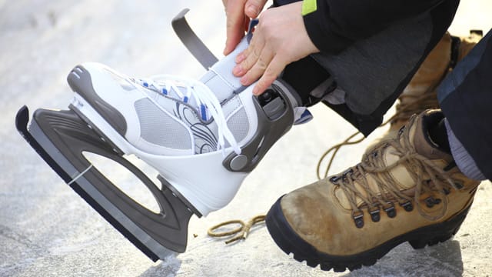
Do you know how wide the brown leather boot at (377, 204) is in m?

0.12 meters.

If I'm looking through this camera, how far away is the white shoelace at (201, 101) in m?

1.28 meters.

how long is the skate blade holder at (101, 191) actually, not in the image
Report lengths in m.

0.30 meters.

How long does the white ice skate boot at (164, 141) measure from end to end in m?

0.37 meters.

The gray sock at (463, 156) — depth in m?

1.17 meters.

